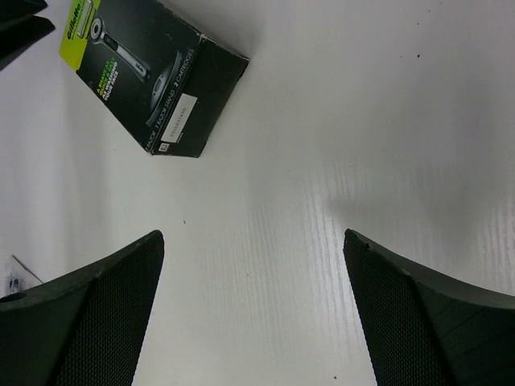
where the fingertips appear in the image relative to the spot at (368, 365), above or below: above
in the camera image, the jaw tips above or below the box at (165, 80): below
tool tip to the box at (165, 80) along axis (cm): 12.9
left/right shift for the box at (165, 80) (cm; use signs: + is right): -6.3
